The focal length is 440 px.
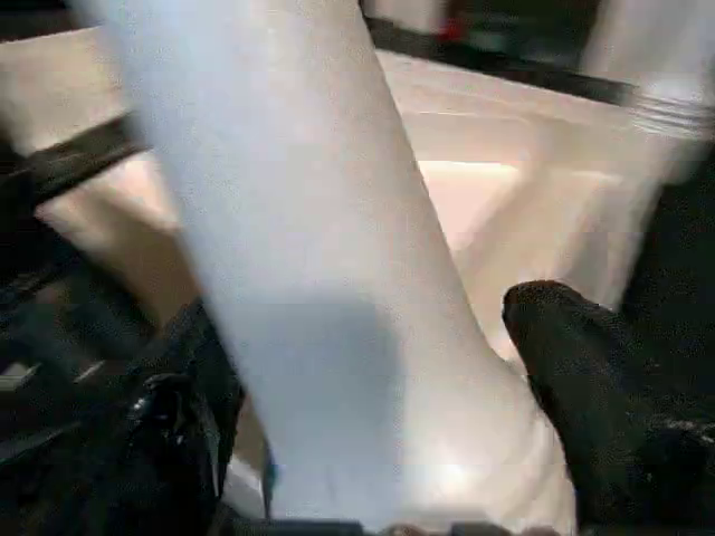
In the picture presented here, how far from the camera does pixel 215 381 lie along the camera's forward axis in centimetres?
8.1

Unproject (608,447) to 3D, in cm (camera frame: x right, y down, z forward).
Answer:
(4.2, 2.9, 7.3)

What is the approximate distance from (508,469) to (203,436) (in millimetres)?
51

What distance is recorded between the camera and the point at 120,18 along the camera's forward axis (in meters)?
0.065

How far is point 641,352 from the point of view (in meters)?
0.071

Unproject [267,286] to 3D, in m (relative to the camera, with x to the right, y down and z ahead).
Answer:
(-0.014, 0.002, 0.068)

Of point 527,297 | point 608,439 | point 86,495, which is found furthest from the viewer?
point 527,297

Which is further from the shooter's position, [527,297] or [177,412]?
[527,297]

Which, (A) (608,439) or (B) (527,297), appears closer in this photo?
(A) (608,439)

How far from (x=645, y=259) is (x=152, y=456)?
26.9cm

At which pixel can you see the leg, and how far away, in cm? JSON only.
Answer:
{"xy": [325, 336], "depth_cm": 6.8}

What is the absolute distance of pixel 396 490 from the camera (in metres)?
0.068

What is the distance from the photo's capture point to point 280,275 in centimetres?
6.7

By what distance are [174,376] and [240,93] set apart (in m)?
0.044

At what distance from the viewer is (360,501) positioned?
0.231 feet

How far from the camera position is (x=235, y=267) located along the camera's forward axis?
0.070 meters

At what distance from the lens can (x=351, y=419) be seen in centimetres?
6.9
